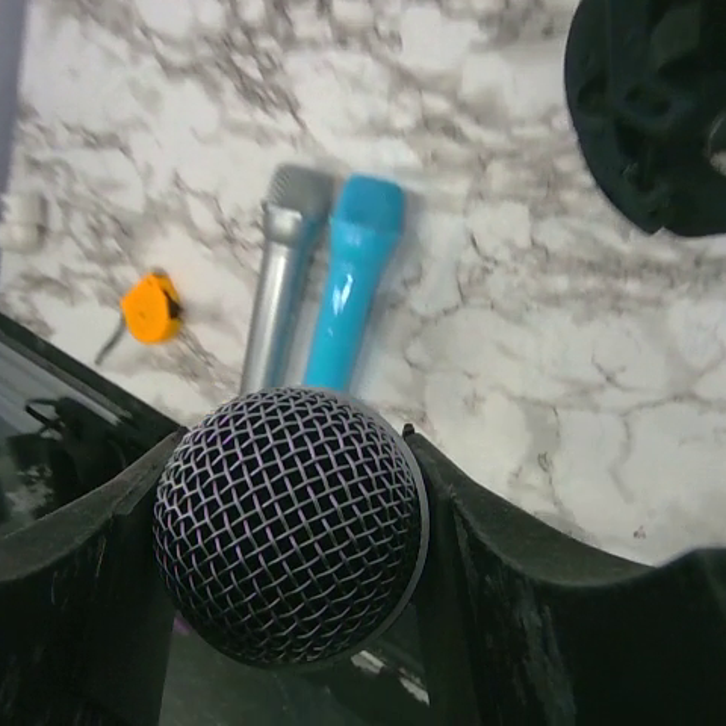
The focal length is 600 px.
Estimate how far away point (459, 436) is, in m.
0.42
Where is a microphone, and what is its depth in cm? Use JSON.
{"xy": [294, 525], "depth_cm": 10.1}
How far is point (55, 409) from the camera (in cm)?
65.2
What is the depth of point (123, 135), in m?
0.55
